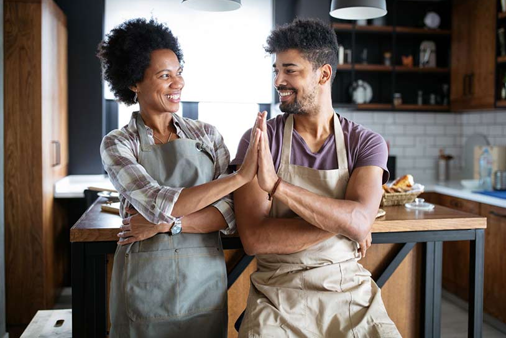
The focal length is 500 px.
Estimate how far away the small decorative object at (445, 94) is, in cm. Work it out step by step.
Edge pixels: (445, 83), (445, 105)
True size ≈ 23.4 cm
Size in pixels = 105 - 83 = 22 px
Distance = focal length · true size / size in pixels = 500 · 23.4 / 22 = 531.8 cm
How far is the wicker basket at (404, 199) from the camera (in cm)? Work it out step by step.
Edge pixels: (383, 195), (422, 192)
True size ≈ 20.8 cm
Size in pixels = √((422 - 383)² + (195 - 192)²) = 39 px
Distance = focal length · true size / size in pixels = 500 · 20.8 / 39 = 266.7 cm
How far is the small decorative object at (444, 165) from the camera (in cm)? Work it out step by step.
Edge pixels: (444, 150), (439, 181)
True size ≈ 33.7 cm
Size in pixels = √((444 - 439)² + (181 - 150)²) = 31 px
Distance = focal length · true size / size in pixels = 500 · 33.7 / 31 = 543.5 cm
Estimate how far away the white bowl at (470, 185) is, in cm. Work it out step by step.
Edge pixels: (460, 183), (478, 183)
True size ≈ 16.7 cm
Size in pixels = 478 - 460 = 18 px
Distance = focal length · true size / size in pixels = 500 · 16.7 / 18 = 463.9 cm
